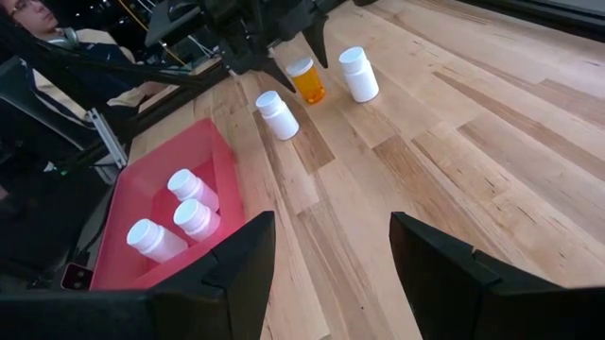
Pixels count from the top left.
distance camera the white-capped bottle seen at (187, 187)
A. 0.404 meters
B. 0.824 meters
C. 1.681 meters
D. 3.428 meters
A. 0.404 meters
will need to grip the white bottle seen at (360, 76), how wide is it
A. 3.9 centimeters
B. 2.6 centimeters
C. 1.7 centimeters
A. 3.9 centimeters
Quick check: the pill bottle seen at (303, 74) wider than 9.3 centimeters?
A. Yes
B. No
B. No
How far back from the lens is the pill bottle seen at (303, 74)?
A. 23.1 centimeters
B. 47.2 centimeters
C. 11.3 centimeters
B. 47.2 centimeters
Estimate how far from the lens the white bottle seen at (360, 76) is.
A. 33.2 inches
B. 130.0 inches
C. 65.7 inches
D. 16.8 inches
D. 16.8 inches
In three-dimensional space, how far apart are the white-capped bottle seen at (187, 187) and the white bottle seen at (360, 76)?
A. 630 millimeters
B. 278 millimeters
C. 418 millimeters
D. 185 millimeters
B. 278 millimeters
